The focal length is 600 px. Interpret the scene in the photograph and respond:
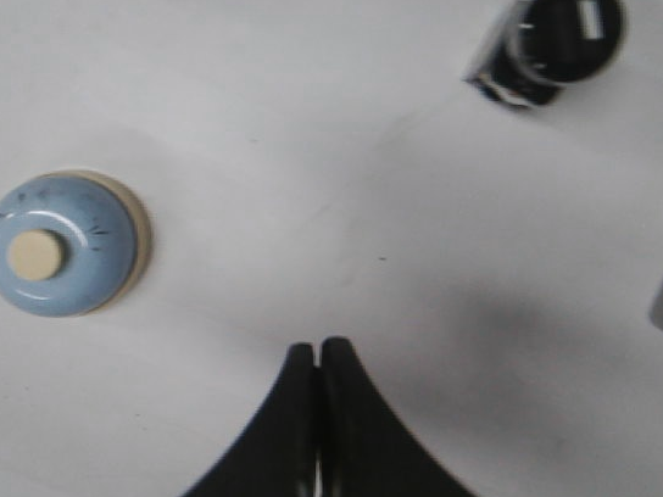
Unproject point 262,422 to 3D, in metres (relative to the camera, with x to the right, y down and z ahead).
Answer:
(-0.010, 0.024, 0.084)

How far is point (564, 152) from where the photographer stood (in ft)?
0.879

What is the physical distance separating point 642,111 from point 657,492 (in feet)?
0.587

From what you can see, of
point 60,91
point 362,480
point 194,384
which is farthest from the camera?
point 194,384

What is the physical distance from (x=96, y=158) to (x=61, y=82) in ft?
0.116

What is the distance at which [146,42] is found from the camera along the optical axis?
0.828 feet

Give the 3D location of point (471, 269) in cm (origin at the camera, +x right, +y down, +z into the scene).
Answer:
(6.3, 1.0, 27.4)

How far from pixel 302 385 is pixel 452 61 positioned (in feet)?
0.660

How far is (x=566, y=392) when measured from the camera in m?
0.285

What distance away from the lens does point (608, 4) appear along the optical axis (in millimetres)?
193

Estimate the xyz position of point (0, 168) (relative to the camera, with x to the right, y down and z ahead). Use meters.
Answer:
(-0.143, -0.035, 0.258)

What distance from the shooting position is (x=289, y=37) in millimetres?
255

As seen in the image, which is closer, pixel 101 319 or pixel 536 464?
pixel 101 319

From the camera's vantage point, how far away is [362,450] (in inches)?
3.07

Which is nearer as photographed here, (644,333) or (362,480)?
(362,480)

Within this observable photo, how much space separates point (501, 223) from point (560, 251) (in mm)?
30

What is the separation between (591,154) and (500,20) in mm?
72

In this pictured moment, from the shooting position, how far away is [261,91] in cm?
25.8

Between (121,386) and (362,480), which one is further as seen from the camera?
(121,386)

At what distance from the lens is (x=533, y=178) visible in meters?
0.269

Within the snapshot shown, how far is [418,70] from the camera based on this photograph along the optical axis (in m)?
0.259

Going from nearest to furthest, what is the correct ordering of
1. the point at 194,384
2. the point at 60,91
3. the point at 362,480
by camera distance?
the point at 362,480
the point at 60,91
the point at 194,384

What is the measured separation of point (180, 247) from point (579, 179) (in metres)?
0.180
